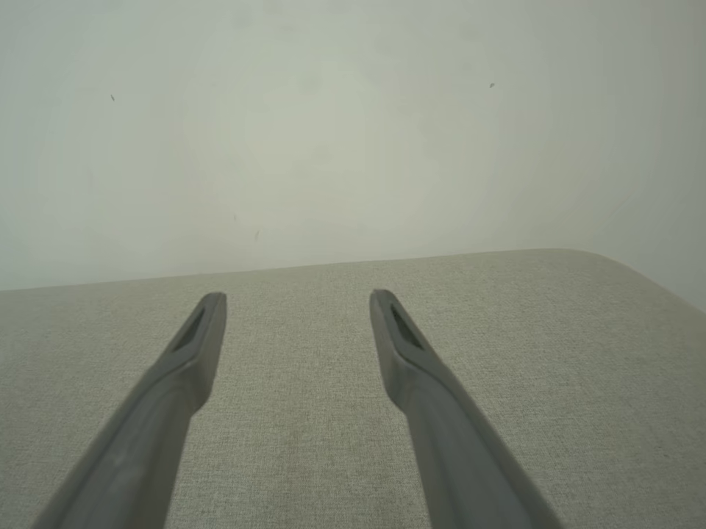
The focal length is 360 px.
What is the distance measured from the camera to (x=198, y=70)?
1.730ft

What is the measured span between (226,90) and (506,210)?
1.588 ft

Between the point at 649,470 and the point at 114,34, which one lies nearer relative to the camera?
the point at 649,470

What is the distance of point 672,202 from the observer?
64.3cm

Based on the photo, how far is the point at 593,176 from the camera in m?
0.622

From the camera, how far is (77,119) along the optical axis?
53.6 cm

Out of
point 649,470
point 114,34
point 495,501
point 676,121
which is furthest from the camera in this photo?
point 676,121

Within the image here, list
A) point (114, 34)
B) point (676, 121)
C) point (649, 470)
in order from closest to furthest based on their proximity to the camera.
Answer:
point (649, 470) → point (114, 34) → point (676, 121)

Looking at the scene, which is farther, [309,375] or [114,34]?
[114,34]

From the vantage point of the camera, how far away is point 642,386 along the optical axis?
269 mm

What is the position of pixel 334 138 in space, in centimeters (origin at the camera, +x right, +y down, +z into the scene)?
(-2.9, -19.6, 57.6)

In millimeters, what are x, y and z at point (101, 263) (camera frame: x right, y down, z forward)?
(-472, -4, 624)

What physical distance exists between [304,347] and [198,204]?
0.405 m

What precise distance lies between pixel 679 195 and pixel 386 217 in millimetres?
480

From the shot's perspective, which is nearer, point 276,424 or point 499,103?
point 276,424

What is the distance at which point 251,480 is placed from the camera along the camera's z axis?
0.669 ft

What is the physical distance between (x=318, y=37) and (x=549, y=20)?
31.8 cm

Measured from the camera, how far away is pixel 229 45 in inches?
20.41

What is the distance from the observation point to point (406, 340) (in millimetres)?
93

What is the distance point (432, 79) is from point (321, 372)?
0.469 m

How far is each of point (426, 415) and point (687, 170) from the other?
77.7cm

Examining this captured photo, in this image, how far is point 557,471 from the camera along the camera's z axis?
21.1 cm

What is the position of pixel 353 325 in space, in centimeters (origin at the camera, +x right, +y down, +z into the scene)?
(0.0, 5.7, 34.0)
